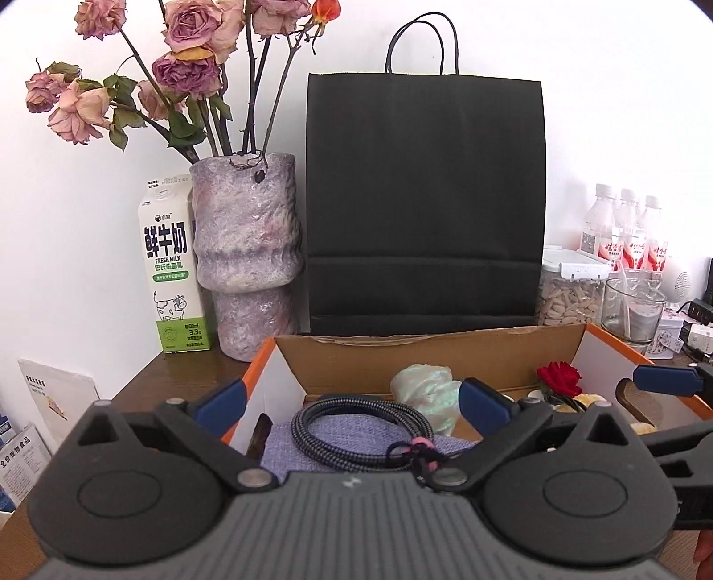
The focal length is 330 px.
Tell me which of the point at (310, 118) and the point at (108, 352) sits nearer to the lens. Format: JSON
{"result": "point at (310, 118)"}
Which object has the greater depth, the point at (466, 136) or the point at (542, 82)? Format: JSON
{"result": "point at (542, 82)"}
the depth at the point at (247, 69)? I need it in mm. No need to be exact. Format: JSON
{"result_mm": 359}
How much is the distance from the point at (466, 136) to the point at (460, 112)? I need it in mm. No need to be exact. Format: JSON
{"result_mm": 27}
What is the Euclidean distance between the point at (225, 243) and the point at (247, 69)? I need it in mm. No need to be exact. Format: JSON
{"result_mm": 258}
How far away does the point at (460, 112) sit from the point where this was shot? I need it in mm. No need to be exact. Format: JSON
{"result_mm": 287}
